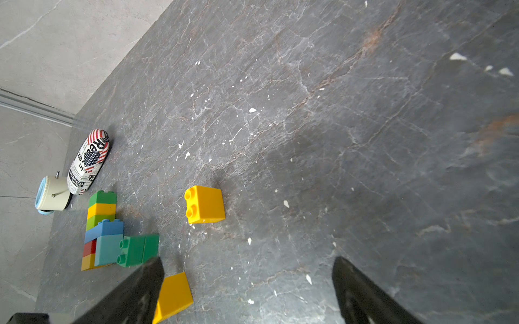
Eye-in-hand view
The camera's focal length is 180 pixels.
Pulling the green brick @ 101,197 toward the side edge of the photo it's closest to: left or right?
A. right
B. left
B.

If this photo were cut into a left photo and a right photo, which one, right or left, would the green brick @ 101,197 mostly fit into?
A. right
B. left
B.

